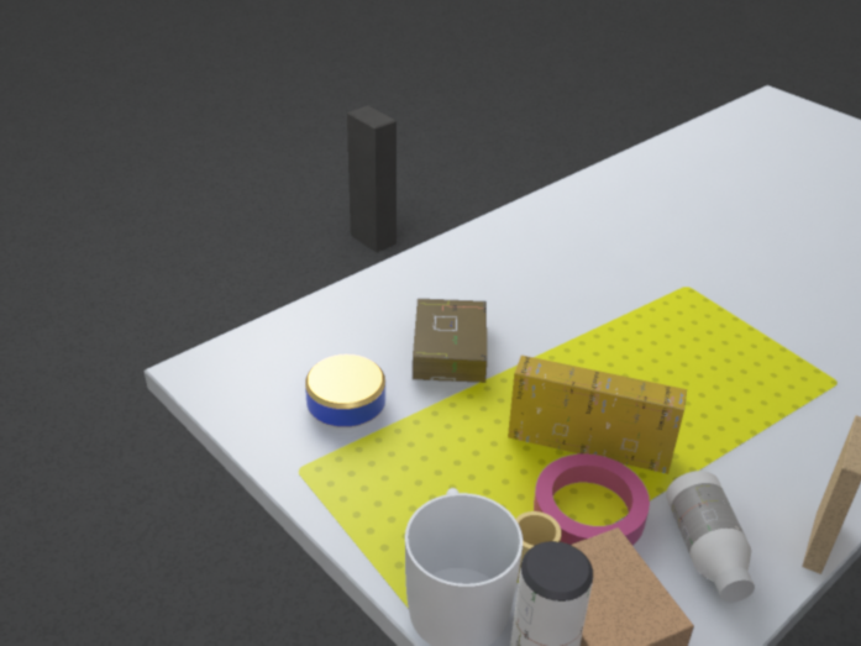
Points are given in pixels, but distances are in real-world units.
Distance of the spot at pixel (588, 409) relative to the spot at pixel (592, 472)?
6.2 cm
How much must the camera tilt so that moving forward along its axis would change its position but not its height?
38 deg
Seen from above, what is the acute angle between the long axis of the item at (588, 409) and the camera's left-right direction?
17 deg
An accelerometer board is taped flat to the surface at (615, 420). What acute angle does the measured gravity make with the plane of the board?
0 deg
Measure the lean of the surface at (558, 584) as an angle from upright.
90 deg
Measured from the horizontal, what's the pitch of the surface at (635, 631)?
0 deg
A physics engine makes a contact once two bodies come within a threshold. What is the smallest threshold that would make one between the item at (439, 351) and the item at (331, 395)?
3.7 cm
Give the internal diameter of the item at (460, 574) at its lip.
8.9 cm
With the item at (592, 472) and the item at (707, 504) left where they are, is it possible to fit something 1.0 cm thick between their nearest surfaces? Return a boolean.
true
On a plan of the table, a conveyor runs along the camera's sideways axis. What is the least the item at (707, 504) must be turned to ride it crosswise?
7 deg
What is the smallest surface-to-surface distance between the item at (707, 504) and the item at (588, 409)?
4.4 cm
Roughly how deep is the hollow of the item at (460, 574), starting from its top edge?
9.0 cm
